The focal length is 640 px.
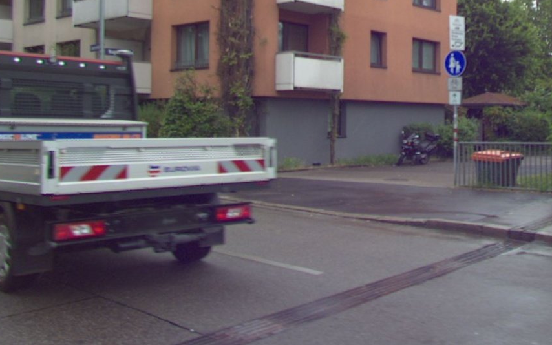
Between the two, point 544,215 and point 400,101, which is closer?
point 544,215

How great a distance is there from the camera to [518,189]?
42.2 feet

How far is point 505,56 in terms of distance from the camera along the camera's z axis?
38.2 metres

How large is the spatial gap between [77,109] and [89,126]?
748 mm

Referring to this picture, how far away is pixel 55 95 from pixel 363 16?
18121 millimetres

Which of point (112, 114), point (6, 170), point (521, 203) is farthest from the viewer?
point (521, 203)

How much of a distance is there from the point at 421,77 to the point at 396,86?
179 centimetres

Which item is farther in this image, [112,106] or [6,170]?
[112,106]

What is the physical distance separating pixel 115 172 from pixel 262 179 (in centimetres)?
132

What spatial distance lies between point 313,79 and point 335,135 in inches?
101

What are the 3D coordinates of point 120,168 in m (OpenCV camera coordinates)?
(-1.05, -0.04, 4.77)

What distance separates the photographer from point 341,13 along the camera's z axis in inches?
872

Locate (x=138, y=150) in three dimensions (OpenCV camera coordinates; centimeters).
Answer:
(-142, -24, 721)

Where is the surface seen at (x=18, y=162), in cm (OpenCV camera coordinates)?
(-198, -10, 555)

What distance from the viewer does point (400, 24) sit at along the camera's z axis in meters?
25.4

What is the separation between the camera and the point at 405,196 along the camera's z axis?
44.3 feet

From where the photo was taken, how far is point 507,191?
514 inches

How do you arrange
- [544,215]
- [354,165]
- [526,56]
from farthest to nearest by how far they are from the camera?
[526,56]
[354,165]
[544,215]

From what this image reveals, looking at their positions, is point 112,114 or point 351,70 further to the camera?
point 351,70

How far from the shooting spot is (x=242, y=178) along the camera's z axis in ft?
17.7

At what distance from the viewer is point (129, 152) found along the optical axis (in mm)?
7144

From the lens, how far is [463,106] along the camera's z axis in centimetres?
3415

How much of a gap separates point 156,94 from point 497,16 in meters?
34.2
